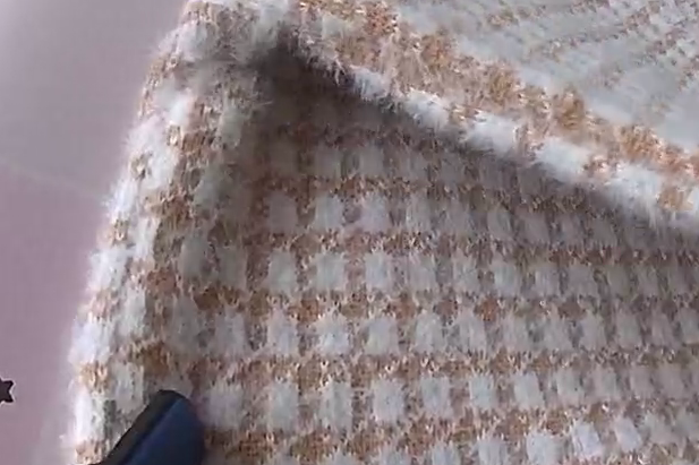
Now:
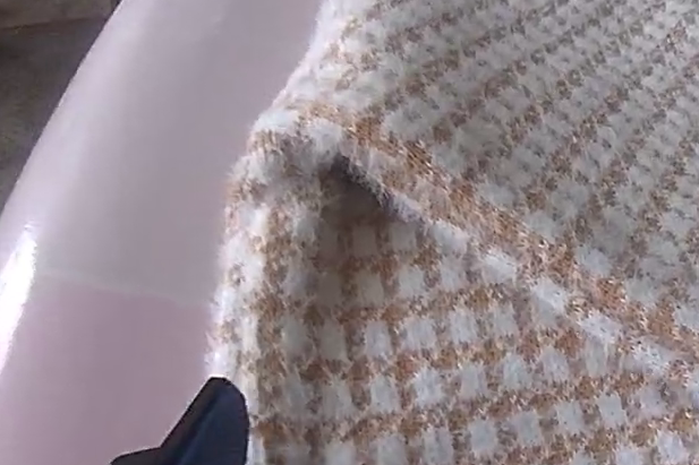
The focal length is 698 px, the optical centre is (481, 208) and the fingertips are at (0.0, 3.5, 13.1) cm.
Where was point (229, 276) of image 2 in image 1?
[133, 167]
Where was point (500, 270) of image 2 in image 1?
[425, 217]
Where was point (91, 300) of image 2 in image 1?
out of view
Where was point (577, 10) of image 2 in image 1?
out of view
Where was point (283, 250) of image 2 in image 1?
[202, 150]
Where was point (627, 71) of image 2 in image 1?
[591, 28]
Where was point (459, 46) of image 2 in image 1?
out of view
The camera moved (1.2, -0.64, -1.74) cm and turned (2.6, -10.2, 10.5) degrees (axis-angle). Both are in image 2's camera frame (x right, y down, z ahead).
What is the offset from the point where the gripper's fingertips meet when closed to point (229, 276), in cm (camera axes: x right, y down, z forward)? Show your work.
Match in image 1: (133, 167)
Lens distortion: too large to triangulate
Depth ≈ 14.7 cm
Right of the camera ≈ -5.6 cm
Down from the camera ≈ 1.5 cm
Offset = (right, down, depth) - fingertips = (-5.6, 1.5, 14.7) - (0.0, 3.5, 13.1) = (-5.6, -2.0, 1.6) cm
Would the fingertips close on that exact spot? no
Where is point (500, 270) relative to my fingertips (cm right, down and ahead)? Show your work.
Match in image 1: (425, 217)
Lens distortion: small
Corrected for the turn = (425, 217) rotated by (-2.6, 10.2, -10.5) degrees = (554, 247)
Disparity in x = 554 - 500 = 54 px
Pixels from centre = 554 - 481 = 73 px
Depth = (focal length × move right - pixels from centre × move ahead) / disparity = (698 × 1.2 - 73 × (-1.74)) / 54 = (837.6 - (-127.02)) / 54 = 964.62 / 54 = 17.9 cm
Right of the camera = (x - centre x) × depth / focal length = (500 - 481) × 17.9 / 698 = 0.5 cm
Down from the camera = (y - centre y) × depth / focal length = (270 - 208) × 17.9 / 698 = 1.6 cm
Offset = (right, down, depth) - fingertips = (0.5, 1.6, 17.9) - (0.0, 3.5, 13.1) = (0.5, -1.9, 4.8) cm
Would the fingertips close on that exact spot? no
